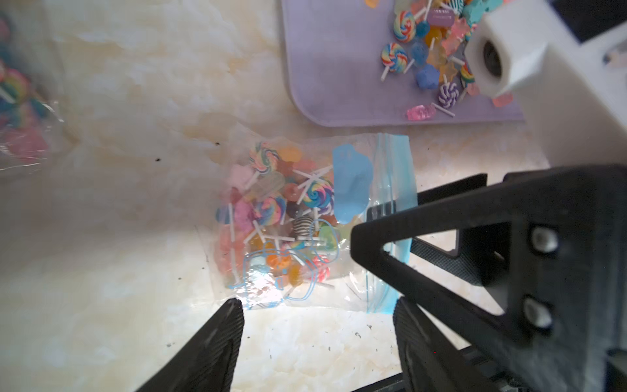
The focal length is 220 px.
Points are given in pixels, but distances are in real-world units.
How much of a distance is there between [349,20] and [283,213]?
0.183 metres

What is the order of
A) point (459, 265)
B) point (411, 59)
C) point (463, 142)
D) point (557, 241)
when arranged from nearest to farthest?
point (557, 241), point (459, 265), point (411, 59), point (463, 142)

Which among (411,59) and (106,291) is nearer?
(106,291)

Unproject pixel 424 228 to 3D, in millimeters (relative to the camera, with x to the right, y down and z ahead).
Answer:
(42, 14, 83)

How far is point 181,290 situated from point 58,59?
0.171 metres

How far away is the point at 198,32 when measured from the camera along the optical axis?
17.2cm

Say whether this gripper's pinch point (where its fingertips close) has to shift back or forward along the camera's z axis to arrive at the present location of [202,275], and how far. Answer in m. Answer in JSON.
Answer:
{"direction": "forward", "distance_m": 0.079}

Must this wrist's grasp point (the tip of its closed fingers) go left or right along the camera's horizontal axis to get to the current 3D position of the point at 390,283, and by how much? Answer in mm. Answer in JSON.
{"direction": "right", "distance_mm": 32}

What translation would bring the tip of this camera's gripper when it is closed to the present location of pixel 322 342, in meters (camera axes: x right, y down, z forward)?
(0.007, 0.084, 0.111)

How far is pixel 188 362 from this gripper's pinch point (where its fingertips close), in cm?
4.9

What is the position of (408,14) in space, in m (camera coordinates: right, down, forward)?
(0.094, -0.165, 0.221)

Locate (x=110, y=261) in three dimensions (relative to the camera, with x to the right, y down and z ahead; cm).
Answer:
(-14.6, 4.8, 15.6)

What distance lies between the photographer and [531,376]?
0.066 meters

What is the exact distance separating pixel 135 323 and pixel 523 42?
27.3 centimetres

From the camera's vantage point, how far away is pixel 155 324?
0.166 m

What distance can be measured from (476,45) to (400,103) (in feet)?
0.415

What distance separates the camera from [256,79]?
186mm

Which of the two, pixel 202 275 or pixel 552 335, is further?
pixel 202 275

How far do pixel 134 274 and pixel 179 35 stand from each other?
0.172 meters

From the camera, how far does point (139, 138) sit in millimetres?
161

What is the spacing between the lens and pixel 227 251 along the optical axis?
165 millimetres

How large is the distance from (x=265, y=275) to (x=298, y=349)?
3.44 inches

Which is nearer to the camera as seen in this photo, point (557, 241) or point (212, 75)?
point (557, 241)

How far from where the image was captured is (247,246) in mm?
162

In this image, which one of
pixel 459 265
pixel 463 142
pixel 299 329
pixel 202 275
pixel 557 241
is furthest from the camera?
pixel 463 142

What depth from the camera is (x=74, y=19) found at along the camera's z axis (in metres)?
0.149

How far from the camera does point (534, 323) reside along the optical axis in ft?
0.232
